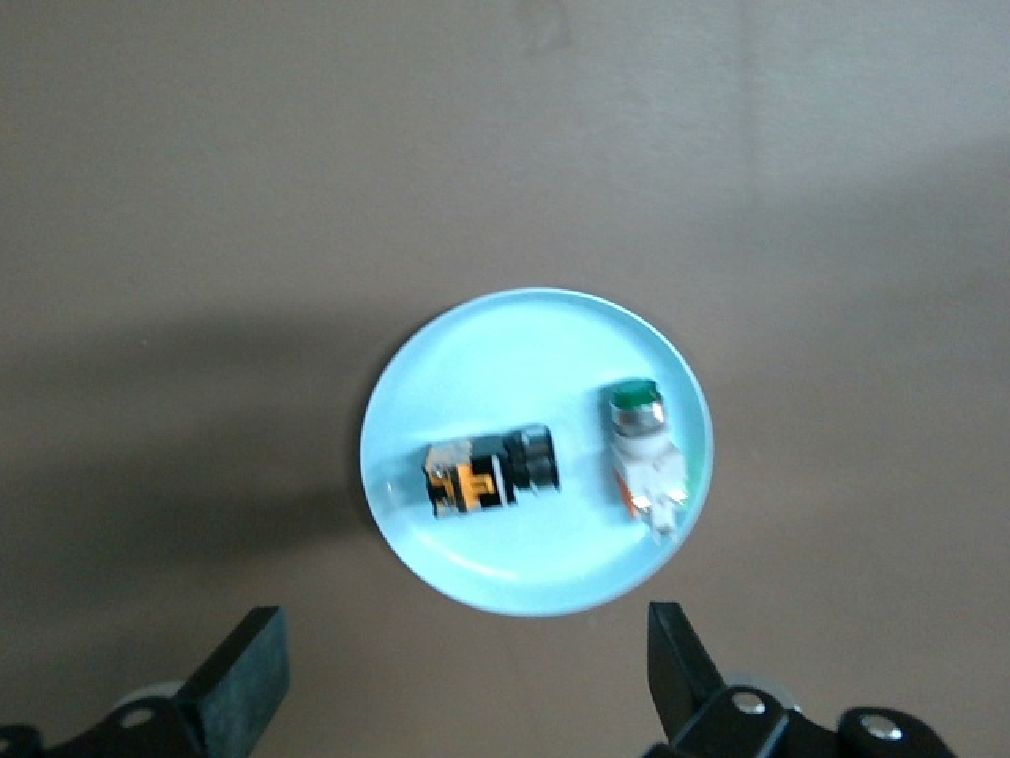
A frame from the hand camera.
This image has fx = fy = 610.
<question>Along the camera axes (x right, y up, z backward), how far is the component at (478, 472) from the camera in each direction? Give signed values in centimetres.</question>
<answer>(-1.6, -4.3, -30.3)</answer>
